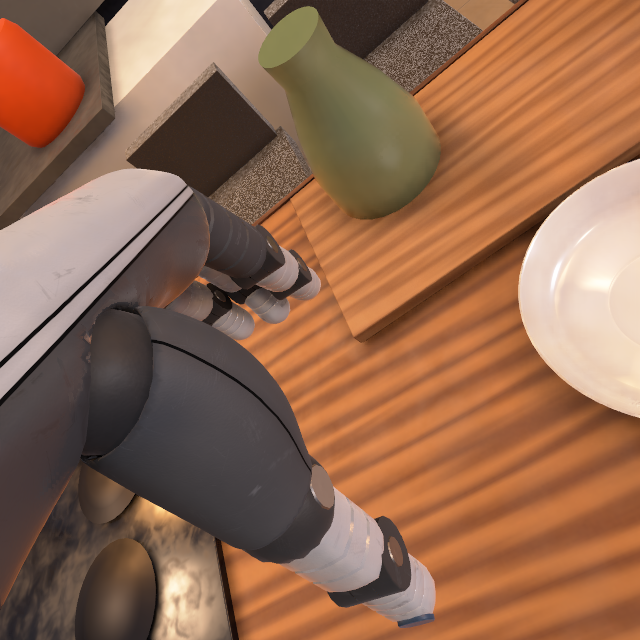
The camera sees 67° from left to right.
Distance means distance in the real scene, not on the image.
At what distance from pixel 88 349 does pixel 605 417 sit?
0.45 m

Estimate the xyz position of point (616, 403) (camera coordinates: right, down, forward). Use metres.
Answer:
(0.229, 0.065, 0.376)

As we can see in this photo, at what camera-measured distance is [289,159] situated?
1.23 metres

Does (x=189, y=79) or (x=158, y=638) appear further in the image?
(x=189, y=79)

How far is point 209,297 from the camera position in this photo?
0.27 metres

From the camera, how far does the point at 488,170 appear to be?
0.56 metres

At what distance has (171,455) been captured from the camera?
4.01 inches

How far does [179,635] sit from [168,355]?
600mm

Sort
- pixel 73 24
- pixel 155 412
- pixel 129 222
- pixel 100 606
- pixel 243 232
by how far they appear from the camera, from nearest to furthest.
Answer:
pixel 155 412 → pixel 129 222 → pixel 243 232 → pixel 100 606 → pixel 73 24

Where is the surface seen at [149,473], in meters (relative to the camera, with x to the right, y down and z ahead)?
(-0.036, 0.032, 0.103)

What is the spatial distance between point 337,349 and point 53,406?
0.53 metres

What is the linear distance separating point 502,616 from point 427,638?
2.81 inches

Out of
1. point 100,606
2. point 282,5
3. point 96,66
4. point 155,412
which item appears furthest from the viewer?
point 96,66

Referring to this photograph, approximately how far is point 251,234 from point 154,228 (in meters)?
0.08

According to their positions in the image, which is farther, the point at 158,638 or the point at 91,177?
the point at 91,177

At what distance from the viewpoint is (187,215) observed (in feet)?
0.49

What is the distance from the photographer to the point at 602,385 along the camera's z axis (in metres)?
0.41

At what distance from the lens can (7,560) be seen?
77 mm

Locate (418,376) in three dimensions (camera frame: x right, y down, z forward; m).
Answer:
(0.108, 0.062, 0.534)

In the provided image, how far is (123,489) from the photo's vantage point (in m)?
0.70

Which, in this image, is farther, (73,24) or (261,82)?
(73,24)

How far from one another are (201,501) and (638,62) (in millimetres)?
618

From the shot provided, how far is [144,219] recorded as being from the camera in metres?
0.13
